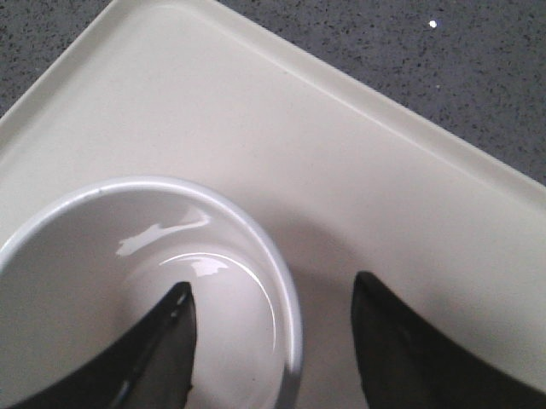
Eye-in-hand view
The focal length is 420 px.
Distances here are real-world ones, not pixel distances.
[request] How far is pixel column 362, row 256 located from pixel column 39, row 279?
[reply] ~137 mm
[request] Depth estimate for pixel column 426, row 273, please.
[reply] ~200 mm
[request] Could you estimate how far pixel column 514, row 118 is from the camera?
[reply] ~222 mm
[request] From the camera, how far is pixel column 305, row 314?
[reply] ~197 mm
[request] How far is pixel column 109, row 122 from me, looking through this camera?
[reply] ~232 mm
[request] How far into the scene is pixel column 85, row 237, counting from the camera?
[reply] ~135 mm
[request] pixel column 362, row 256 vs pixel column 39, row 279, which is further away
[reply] pixel column 362, row 256
